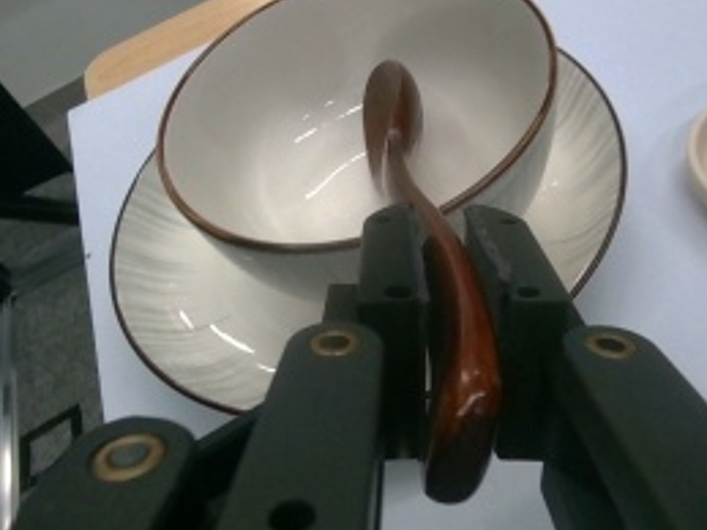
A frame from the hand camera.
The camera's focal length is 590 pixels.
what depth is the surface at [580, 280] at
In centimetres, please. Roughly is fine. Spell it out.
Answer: fifteen centimetres
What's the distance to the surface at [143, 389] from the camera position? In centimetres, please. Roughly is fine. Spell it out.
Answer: twenty-two centimetres
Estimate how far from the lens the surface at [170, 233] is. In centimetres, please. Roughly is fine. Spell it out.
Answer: twenty-three centimetres
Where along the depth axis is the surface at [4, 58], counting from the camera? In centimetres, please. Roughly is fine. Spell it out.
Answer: one hundred fifty-three centimetres
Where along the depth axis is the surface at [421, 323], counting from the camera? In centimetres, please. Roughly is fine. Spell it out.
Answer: eight centimetres
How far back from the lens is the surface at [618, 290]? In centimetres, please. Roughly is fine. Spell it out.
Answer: eighteen centimetres
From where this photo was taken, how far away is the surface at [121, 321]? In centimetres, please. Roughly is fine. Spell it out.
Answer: twenty centimetres
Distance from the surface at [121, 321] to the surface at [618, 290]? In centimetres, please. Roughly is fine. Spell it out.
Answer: sixteen centimetres
